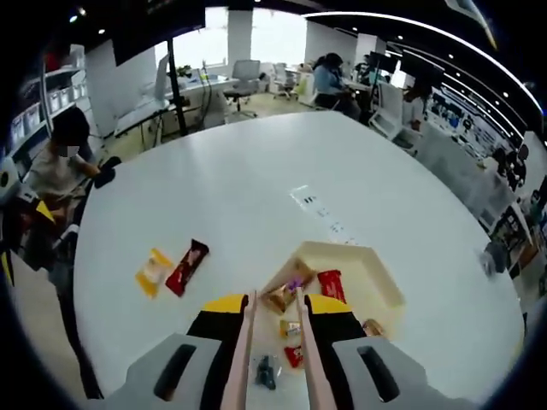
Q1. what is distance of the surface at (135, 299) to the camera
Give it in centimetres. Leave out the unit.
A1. 20.5

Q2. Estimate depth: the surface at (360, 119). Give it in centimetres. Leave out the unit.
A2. 211.8

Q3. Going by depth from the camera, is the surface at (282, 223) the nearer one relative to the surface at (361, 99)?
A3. yes

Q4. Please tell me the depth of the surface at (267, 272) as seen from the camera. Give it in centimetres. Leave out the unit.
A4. 26.6

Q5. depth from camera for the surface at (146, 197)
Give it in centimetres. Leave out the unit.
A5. 35.7

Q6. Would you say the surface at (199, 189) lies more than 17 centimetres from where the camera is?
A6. yes

